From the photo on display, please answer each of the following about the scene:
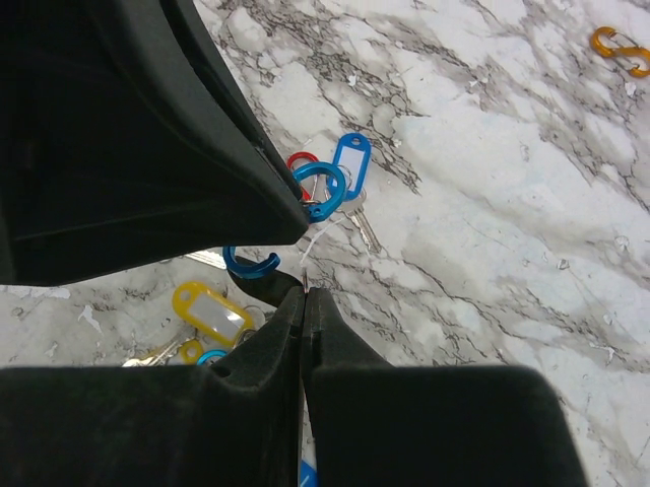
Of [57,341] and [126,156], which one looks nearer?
[126,156]

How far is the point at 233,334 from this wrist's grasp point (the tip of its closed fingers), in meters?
0.10

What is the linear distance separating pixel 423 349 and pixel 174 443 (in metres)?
0.22

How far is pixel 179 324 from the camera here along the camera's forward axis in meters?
0.23

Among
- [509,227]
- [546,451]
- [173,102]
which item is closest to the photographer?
[546,451]

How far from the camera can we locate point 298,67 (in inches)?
10.87

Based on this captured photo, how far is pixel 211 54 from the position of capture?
8.6 cm

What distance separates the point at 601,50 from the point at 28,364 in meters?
0.43

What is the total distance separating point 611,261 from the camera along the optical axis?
0.834 ft

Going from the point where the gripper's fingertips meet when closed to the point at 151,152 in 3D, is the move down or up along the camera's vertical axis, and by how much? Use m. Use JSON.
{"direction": "up", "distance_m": 0.037}

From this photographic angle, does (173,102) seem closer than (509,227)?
Yes

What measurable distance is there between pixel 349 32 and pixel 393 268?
0.17 m

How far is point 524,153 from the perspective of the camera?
270 millimetres

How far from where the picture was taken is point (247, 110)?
0.10 meters

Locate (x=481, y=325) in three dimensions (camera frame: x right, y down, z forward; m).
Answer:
(0.093, 0.048, 0.239)

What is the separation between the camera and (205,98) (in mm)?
76

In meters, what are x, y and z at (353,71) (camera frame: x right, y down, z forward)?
(0.019, -0.121, 0.278)

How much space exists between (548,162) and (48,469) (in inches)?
11.97

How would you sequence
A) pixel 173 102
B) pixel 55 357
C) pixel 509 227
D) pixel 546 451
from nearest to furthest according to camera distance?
pixel 546 451 < pixel 173 102 < pixel 55 357 < pixel 509 227

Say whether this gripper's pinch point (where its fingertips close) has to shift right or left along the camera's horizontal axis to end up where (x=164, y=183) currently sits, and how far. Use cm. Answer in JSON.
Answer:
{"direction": "left", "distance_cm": 3.0}

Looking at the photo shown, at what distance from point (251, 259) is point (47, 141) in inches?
6.71

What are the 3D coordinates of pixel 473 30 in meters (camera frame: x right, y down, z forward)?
(0.109, -0.159, 0.294)

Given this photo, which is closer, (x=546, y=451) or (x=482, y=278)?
(x=546, y=451)

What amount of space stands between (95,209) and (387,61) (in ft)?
0.82

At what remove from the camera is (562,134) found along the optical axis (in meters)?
0.28

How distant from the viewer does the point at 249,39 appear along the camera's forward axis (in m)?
0.28

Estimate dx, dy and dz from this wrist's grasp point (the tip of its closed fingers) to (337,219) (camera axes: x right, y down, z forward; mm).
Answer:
(13, -34, 100)
